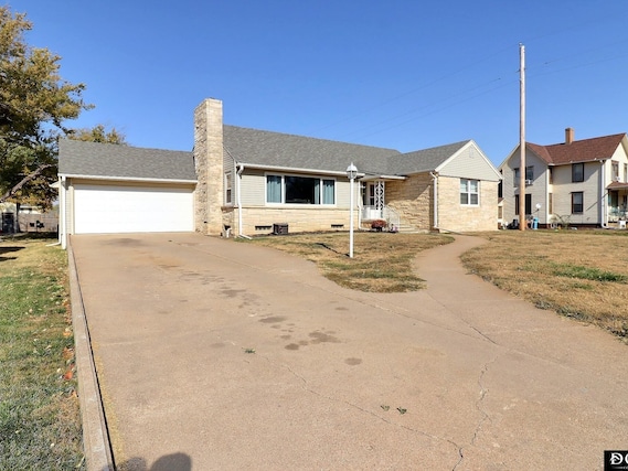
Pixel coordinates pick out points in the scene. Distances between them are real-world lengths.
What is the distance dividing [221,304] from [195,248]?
855cm

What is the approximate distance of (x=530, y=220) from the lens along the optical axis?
3315 cm

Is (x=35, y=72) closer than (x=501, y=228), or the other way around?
(x=35, y=72)

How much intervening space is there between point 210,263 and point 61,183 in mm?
11903

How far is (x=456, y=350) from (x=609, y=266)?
7.65 meters

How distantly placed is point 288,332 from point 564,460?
330 centimetres

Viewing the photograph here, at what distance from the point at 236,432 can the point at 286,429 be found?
351mm

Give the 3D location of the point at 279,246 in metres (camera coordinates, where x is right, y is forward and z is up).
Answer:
(-1.25, 14.78, -0.41)

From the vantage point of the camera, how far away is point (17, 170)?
23860 mm

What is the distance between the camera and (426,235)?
19.9 metres

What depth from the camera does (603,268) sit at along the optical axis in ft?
30.3

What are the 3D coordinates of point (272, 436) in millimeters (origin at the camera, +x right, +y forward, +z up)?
(-291, 2807, -1404)

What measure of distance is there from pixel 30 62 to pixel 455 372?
1154 inches

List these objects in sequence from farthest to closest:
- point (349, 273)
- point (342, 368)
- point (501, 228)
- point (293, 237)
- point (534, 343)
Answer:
point (501, 228) → point (293, 237) → point (349, 273) → point (534, 343) → point (342, 368)

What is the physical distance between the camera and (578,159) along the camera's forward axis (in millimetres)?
31829

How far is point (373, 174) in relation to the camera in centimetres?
2305

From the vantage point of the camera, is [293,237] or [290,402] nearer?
[290,402]

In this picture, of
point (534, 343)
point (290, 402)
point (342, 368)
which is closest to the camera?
point (290, 402)

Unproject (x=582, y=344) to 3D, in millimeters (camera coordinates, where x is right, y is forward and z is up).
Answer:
(3179, 4609, -1295)

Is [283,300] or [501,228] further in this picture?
[501,228]

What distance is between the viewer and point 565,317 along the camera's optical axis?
5710 millimetres

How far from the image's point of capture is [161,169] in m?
21.8

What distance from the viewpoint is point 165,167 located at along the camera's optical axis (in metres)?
22.1
